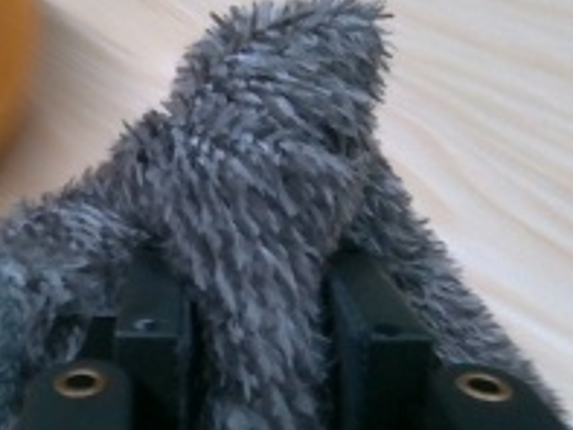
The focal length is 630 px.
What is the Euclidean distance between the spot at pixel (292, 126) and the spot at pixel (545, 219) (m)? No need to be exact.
0.13 metres or so.

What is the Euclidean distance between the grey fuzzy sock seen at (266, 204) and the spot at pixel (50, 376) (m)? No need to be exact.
0.04 metres or so.

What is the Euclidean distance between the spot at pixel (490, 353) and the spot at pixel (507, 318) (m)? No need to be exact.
0.07 metres or so.

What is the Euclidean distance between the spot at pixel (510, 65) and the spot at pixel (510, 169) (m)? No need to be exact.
0.05 metres or so.

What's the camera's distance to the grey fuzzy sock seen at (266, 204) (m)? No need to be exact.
0.09 metres.

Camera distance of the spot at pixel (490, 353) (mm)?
That's 111 millimetres.

